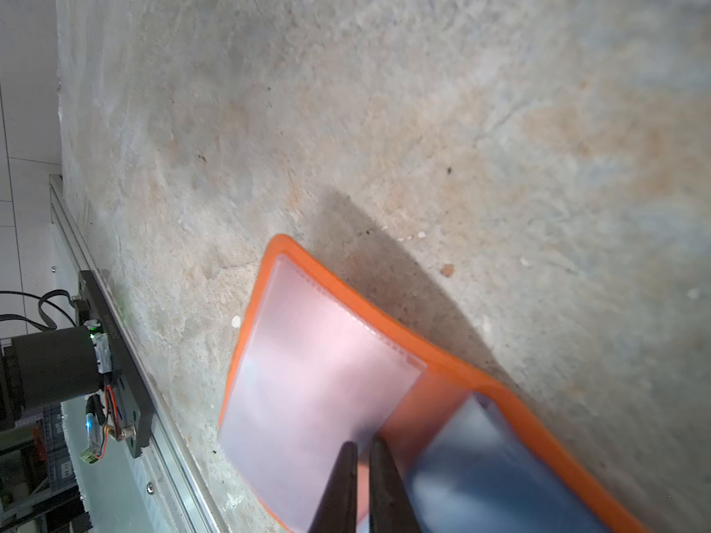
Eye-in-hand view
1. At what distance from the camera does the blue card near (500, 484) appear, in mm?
Approximately 65 millimeters
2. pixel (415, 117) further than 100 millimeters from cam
No
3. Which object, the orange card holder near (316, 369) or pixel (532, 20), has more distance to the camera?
The orange card holder near (316, 369)
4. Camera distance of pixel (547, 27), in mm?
Approximately 67 millimeters
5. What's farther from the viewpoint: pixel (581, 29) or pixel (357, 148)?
Pixel (357, 148)
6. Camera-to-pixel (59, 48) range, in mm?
Approximately 337 millimeters
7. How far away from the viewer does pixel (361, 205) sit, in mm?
Approximately 100 millimeters
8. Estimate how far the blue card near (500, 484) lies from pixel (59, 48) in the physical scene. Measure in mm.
Approximately 515 millimeters
